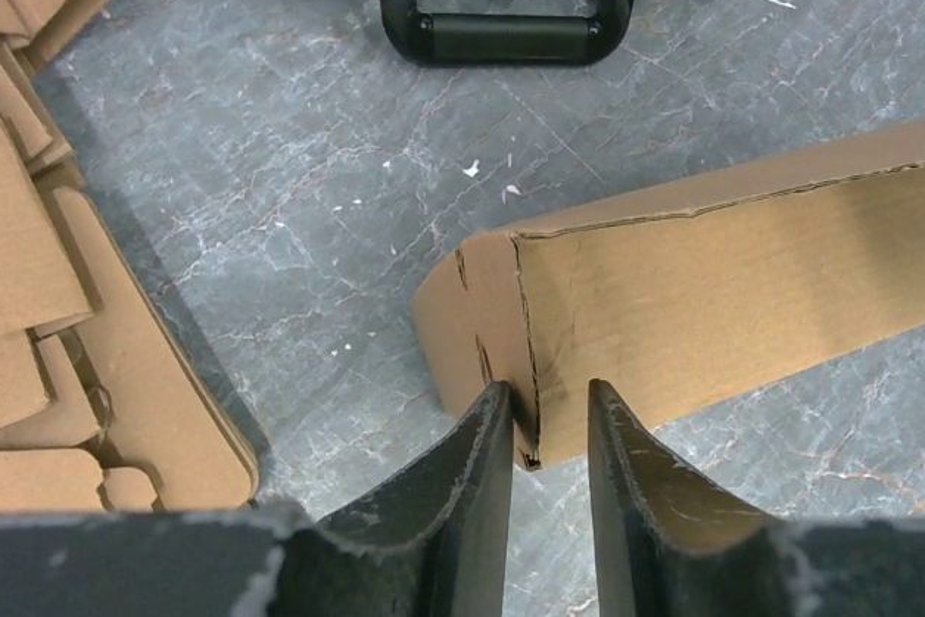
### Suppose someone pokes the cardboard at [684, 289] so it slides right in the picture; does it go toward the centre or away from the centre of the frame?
away from the centre

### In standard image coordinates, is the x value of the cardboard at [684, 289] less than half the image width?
no

